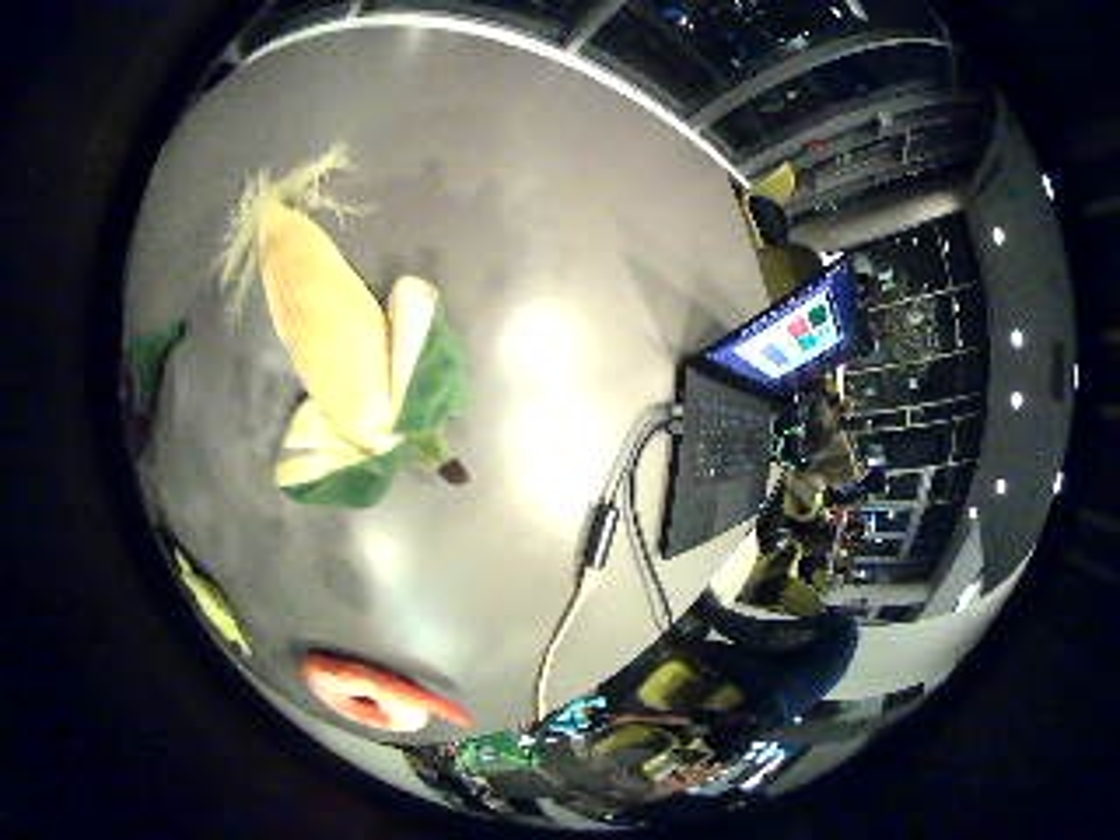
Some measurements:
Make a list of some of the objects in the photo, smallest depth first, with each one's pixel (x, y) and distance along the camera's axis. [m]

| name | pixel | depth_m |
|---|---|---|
| black laptop | [733, 393] | 0.395 |
| yellow chair | [785, 267] | 0.846 |

